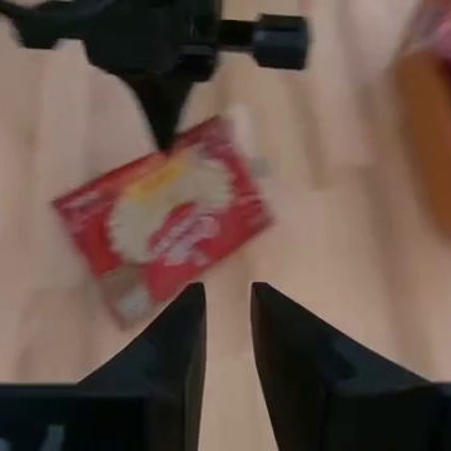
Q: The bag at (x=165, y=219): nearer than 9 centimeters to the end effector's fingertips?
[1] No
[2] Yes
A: [1] No
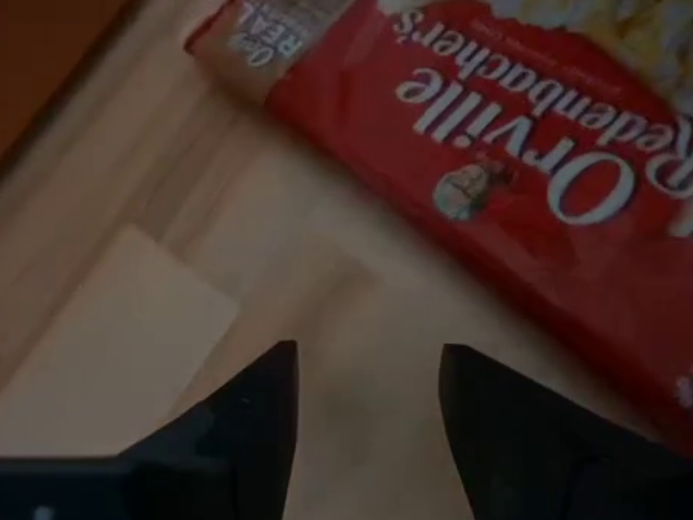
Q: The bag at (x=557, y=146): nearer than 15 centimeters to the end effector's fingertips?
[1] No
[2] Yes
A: [2] Yes
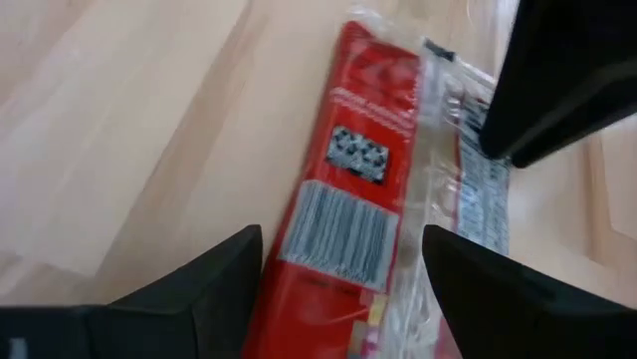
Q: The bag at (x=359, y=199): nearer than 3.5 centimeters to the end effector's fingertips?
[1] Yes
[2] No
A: [1] Yes
